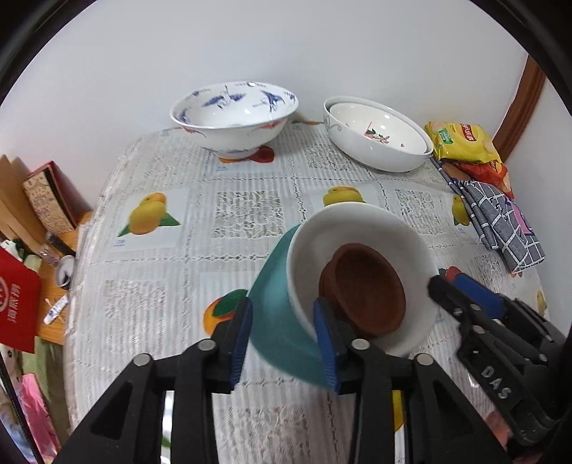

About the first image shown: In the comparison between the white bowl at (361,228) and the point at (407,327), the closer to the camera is the point at (407,327).
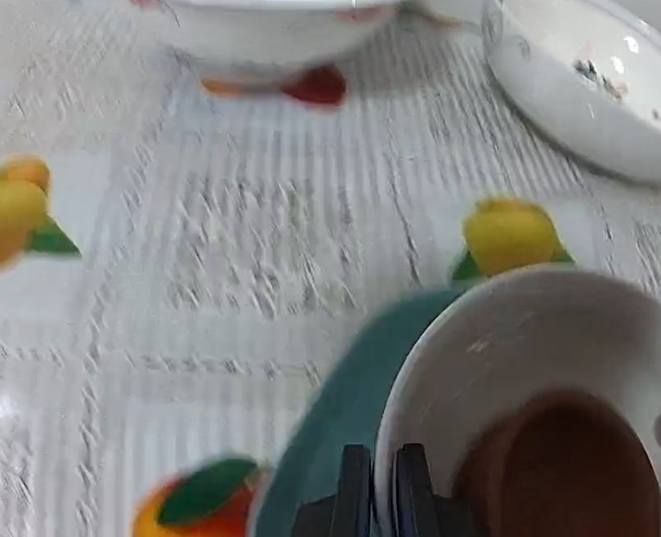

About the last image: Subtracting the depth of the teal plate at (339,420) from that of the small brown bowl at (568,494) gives -1.1 inches.
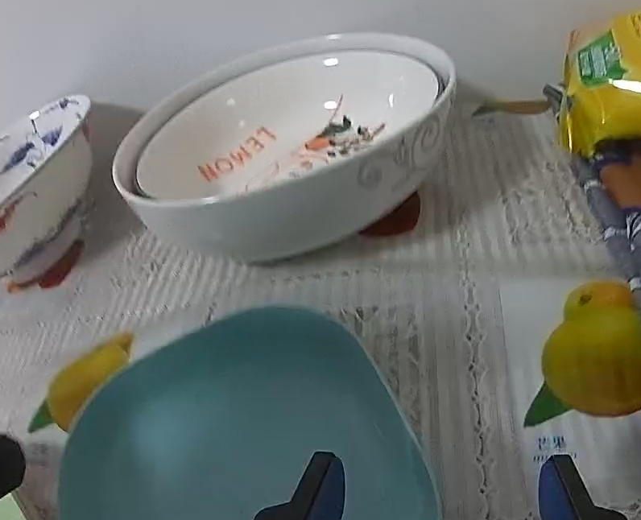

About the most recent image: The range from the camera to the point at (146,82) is 14.9 inches.
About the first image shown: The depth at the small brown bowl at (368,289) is 5.9 inches.
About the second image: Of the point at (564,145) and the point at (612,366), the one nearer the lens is the point at (612,366).
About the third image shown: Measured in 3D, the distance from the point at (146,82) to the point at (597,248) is 14.0 inches.
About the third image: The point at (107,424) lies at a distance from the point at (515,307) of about 7.4 inches.
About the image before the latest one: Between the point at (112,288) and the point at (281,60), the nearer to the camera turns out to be the point at (112,288).
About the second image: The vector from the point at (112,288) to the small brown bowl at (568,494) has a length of 6.9 inches.
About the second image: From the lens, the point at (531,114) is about 10.8 inches away.
